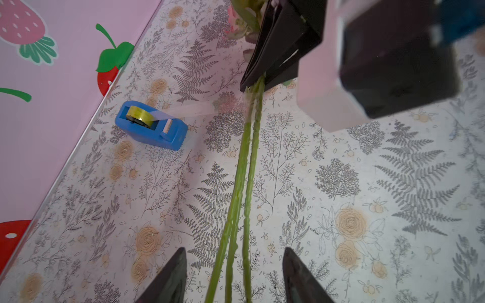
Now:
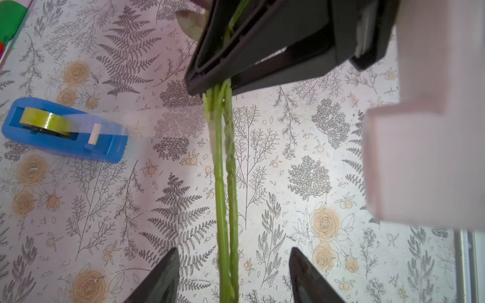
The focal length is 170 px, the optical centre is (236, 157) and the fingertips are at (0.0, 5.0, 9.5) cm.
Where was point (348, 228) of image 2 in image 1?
[376, 232]
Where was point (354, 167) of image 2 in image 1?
[387, 174]
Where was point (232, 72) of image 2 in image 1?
[264, 69]
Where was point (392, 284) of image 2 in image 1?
[430, 301]
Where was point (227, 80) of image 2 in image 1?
[260, 79]
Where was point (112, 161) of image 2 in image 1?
[174, 148]
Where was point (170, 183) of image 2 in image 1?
[213, 170]
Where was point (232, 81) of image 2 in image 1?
[264, 80]
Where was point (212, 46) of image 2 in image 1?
[255, 56]
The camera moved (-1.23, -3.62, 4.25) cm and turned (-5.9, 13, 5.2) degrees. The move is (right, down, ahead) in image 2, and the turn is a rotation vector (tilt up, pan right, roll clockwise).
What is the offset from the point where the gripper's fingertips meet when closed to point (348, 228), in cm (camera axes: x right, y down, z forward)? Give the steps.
In image 1: (376, 232)
Lens distortion: small
Without the rotation = (376, 232) rotated by (5.9, -13, -5.2) degrees = (322, 194)
Parallax in y = 194 − 228 = -34 px
Pixels from centre = 194 − 157 = 37 px
Depth = (focal length × move down − pixels from centre × move ahead) ÷ parallax = (170 × (-3.62) − 37 × 4.25) ÷ (-34) = (-615.4 − 157.25) ÷ (-34) = -772.65 ÷ (-34) = 22.7 cm
Right of the camera ≈ 15.0 cm
Down from the camera ≈ 8.9 cm
Offset = (right, down, depth) − fingertips = (15.0, 8.9, 22.7) − (0.0, 5.0, 9.5) = (15.0, 3.9, 13.2) cm
Would the fingertips close on that exact spot? no
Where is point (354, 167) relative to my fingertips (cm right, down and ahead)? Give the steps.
In image 1: (387, 174)
Lens distortion: small
Without the rotation = (387, 174) rotated by (5.9, -13, -5.2) degrees = (329, 145)
Parallax in x = 329 − 354 = -25 px
Pixels from centre = 329 − 236 = 93 px
Depth = (focal length × move right − pixels from centre × move ahead) ÷ parallax = (170 × (-1.23) − 93 × 4.25) ÷ (-25) = (-209.1 − 395.25) ÷ (-25) = -604.35 ÷ (-25) = 24.2 cm
Right of the camera = (x − centre x) × depth ÷ focal length = (354 − 236) × 24.2 ÷ 170 = 16.8 cm
Down from the camera = (y − centre y) × depth ÷ focal length = (167 − 157) × 24.2 ÷ 170 = 1.4 cm
Offset = (right, down, depth) − fingertips = (16.8, 1.4, 24.2) − (0.0, 5.0, 9.5) = (16.8, -3.6, 14.7) cm
Would the fingertips close on that exact spot? no
